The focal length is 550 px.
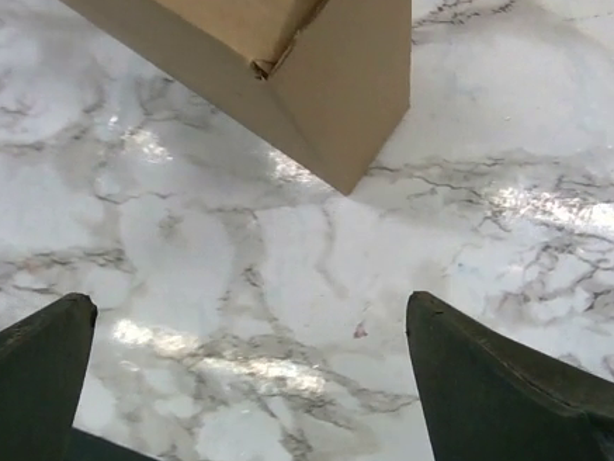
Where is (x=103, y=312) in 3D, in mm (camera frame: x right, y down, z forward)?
(-129, 52, 341)

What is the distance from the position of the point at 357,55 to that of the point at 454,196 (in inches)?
5.63

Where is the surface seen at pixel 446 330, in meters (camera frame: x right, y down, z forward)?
(0.029, 0.021, 0.118)

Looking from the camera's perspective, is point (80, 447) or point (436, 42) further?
point (80, 447)

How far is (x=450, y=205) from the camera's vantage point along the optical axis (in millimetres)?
300

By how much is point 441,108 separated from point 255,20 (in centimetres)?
19.6

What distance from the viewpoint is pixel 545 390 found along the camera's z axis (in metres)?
0.084

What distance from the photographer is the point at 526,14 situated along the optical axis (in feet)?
0.973

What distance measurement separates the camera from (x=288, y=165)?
0.320 m

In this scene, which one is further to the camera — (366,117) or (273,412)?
(273,412)

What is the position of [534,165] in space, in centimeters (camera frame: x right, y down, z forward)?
(11.7, -3.4, 29.2)

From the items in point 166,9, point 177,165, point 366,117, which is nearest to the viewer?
point 166,9

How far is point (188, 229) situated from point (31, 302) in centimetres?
12.3

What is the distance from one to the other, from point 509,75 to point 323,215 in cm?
12.3

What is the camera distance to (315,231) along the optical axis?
0.315 metres

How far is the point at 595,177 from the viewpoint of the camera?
0.939ft

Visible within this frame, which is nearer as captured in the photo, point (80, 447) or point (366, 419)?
point (366, 419)

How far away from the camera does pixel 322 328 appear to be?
1.021 feet

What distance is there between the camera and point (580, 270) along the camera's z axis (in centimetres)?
28.5

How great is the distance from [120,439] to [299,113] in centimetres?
26.2

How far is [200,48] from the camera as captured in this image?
159 mm

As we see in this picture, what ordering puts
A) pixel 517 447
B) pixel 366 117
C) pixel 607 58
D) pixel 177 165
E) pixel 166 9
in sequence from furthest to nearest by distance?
pixel 177 165 > pixel 607 58 > pixel 366 117 > pixel 166 9 > pixel 517 447
